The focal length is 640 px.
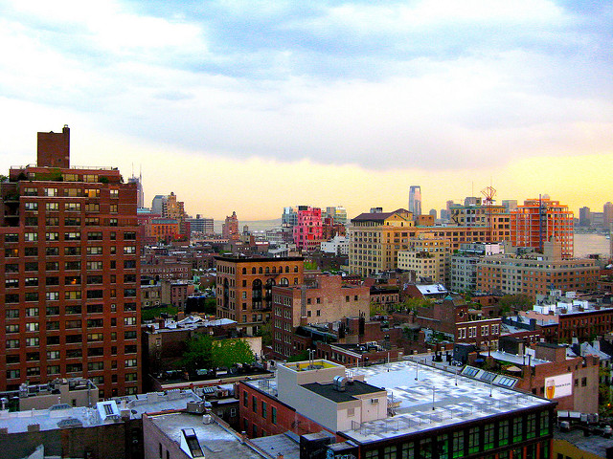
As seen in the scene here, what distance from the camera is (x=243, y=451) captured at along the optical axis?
131 feet

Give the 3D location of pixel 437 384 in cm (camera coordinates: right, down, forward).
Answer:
(1097, 1306, 5344)

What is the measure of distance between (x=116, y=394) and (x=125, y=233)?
19165mm

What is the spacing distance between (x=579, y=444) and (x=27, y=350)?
5756 centimetres

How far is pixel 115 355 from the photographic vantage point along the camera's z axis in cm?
7600

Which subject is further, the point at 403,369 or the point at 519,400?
the point at 403,369

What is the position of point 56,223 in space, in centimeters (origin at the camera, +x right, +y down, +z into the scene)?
(-2916, -73, 7444)

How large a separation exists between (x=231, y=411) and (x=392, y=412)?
18812 mm

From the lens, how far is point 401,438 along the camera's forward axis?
3959 centimetres

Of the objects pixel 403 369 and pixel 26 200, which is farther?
pixel 26 200

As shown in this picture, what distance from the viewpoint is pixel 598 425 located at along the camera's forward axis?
192 feet

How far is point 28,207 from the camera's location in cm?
7325

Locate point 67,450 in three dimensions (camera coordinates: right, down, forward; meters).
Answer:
(-16.64, 15.44, 44.34)

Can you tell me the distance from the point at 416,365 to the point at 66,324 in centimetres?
4069

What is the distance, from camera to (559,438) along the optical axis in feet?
173

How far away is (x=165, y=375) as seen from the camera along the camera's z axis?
251ft

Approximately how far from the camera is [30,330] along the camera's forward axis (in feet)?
237

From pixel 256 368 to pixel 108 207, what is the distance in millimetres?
26541

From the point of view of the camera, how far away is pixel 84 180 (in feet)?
260

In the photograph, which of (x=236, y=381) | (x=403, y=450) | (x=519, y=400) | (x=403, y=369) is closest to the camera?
(x=403, y=450)

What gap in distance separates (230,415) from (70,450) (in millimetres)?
16121

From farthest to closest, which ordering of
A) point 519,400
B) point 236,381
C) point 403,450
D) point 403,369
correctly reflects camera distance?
point 236,381 → point 403,369 → point 519,400 → point 403,450
